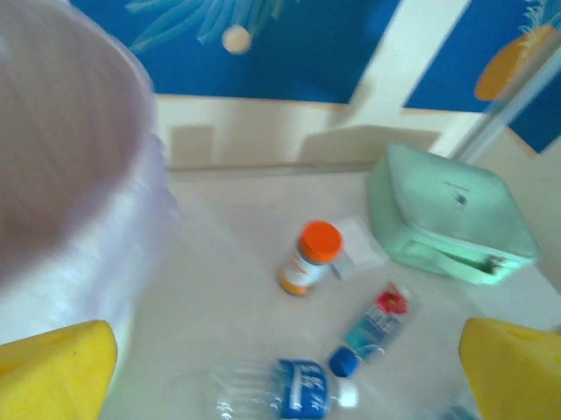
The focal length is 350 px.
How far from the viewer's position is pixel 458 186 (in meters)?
0.612

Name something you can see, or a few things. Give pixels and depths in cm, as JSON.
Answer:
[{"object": "bin", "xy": [79, 200], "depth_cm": 33.0}, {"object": "flat mint green container", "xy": [447, 219], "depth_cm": 54.6}, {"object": "cream wall", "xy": [262, 132], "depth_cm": 58.9}]

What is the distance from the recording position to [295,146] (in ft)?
2.111

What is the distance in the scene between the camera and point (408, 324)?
500 millimetres

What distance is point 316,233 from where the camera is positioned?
41.6 cm

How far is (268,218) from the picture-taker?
554mm

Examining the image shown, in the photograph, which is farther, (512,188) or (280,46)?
(512,188)

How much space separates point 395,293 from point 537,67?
0.574 metres

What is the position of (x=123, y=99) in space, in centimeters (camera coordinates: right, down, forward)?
(-9.7, -6.8, 21.0)

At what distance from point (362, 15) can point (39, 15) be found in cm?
40.3

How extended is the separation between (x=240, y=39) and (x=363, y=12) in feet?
0.586

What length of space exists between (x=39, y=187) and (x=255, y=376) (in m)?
0.276

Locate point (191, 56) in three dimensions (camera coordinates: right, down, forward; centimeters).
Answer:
(-11.6, -19.8, 44.3)

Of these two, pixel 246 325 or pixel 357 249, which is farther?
pixel 357 249

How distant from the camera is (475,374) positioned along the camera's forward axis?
8.7cm

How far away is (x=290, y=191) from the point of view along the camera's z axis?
608 millimetres

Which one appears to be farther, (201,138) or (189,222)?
(201,138)

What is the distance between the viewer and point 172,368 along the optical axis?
374 millimetres
